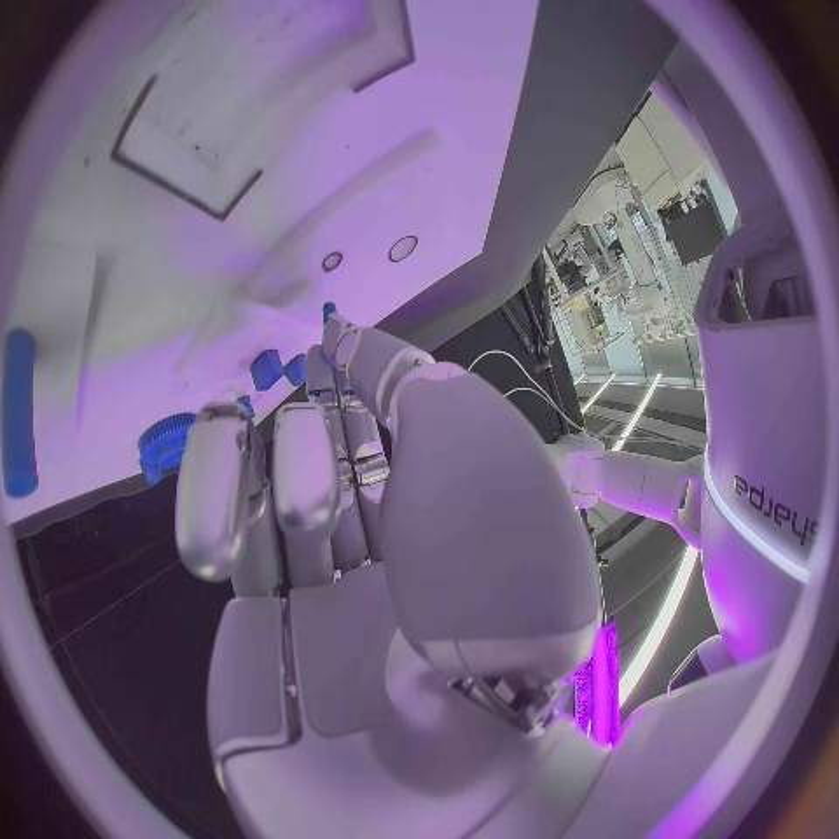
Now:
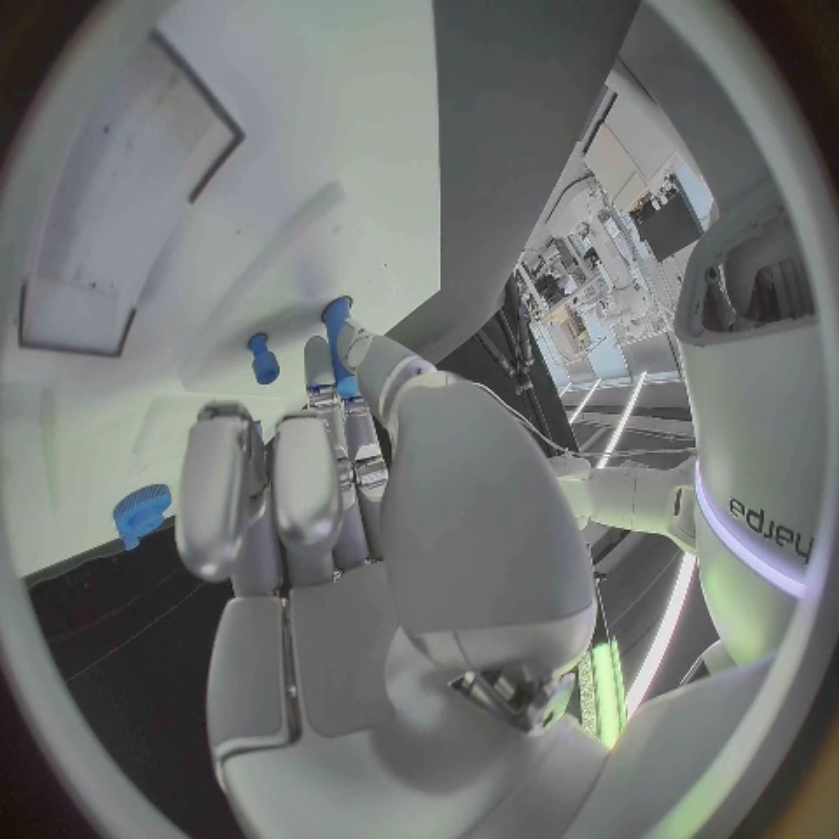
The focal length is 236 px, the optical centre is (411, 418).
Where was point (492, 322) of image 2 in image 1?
[515, 298]
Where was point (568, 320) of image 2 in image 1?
[588, 310]
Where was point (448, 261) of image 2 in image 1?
[495, 225]
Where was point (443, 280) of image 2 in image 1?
[486, 242]
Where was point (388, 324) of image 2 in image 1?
[430, 279]
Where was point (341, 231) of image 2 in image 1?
[425, 173]
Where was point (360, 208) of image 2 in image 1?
[445, 157]
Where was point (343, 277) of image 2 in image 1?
[416, 216]
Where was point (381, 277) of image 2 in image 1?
[442, 226]
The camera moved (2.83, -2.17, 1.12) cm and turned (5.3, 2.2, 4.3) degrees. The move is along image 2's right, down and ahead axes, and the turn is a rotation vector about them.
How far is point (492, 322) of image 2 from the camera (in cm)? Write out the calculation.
Same point in image 1: (515, 298)
Lens distortion: too large to triangulate
Depth by eye ≈ 68.4 cm
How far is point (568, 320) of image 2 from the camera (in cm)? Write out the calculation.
Same point in image 1: (588, 310)
Lens distortion: too large to triangulate
Depth by eye ≈ 277.4 cm
